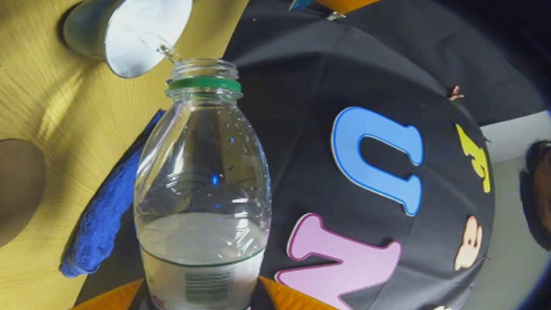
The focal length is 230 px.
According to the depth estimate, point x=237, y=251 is 3.6 inches from the camera.
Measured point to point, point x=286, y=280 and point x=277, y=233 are 4.4 inches apart.
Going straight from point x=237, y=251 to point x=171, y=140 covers 2.4 inches.
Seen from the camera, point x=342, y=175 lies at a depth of 21.5 inches.
